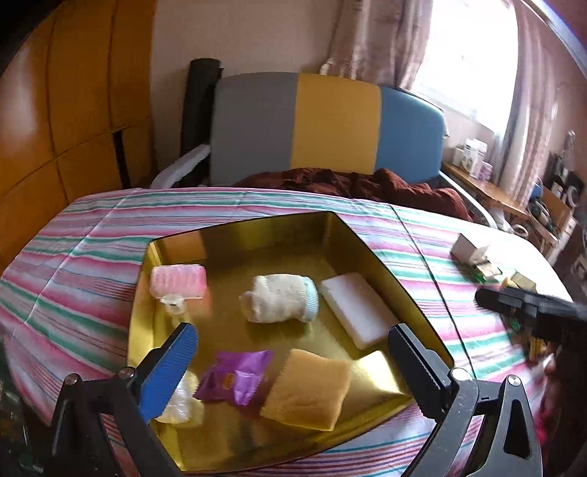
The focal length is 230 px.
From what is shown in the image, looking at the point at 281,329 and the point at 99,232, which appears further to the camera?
the point at 99,232

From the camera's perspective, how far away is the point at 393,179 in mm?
791

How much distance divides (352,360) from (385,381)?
4.4 cm

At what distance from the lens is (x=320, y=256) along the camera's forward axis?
341 mm

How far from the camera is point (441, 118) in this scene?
88.2cm

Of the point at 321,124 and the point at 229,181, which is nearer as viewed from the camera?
the point at 321,124

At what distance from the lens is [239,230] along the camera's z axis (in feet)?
1.043

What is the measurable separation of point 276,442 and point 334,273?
229mm

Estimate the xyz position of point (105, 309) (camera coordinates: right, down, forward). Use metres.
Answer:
(-0.262, 0.092, 0.223)

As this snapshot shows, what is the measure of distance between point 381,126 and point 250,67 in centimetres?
75.6

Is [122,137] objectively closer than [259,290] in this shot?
No

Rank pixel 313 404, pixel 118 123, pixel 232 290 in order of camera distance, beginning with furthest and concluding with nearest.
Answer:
pixel 118 123
pixel 232 290
pixel 313 404

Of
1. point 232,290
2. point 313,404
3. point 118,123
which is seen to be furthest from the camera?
point 118,123

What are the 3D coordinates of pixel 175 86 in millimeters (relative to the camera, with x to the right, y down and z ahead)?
(-684, -916, 994)

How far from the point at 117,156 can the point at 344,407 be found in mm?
1299

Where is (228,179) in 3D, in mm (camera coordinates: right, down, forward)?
(-304, -281, 1022)

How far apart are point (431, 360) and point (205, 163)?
1.117 meters

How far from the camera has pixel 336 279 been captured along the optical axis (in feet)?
0.910

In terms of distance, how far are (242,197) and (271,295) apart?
1.028 ft

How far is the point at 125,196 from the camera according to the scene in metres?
0.495

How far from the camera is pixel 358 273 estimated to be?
29.2 cm

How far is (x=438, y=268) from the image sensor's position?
0.347 metres

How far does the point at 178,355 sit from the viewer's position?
0.270 ft
